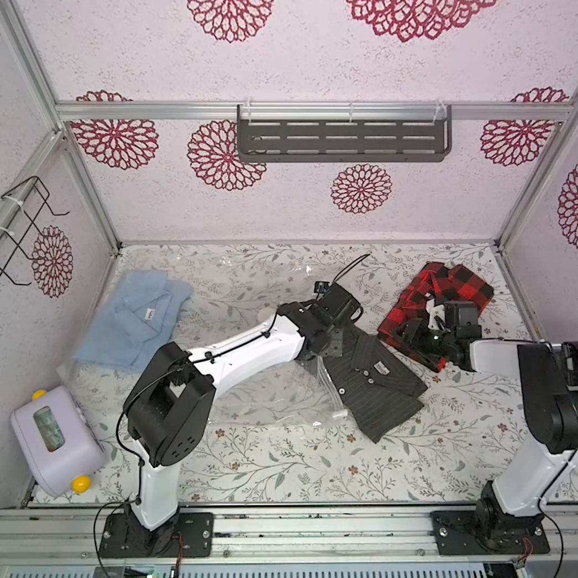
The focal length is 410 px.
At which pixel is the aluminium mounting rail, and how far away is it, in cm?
(277, 538), 76.6 cm
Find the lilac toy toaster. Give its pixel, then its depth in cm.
(59, 448), 76.5 cm
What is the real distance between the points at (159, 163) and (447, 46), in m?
0.724
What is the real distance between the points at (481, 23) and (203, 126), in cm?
63.5
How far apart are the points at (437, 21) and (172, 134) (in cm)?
63.1
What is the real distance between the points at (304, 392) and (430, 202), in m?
0.650
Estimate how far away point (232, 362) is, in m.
0.528
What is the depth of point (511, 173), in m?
1.105
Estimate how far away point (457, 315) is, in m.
0.807
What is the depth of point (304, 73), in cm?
89.8
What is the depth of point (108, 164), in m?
1.068
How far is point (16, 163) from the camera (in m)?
0.847
